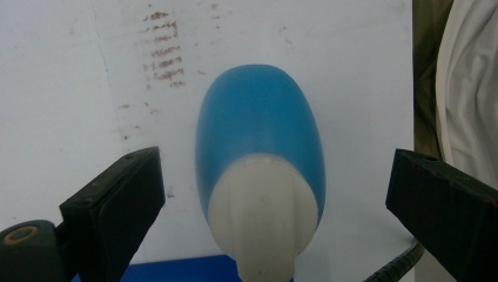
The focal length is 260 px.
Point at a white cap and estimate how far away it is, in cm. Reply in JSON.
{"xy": [263, 208], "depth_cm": 6.7}
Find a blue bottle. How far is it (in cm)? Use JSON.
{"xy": [260, 155], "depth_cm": 8.0}
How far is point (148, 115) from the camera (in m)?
0.252
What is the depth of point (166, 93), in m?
0.249
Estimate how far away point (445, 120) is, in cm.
29.5
